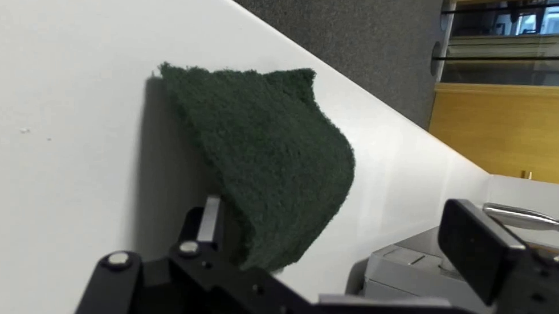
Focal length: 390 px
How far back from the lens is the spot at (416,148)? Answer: 0.55m.
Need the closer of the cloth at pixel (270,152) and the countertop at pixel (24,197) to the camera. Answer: The countertop.
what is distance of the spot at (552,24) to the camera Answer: 4.14m.
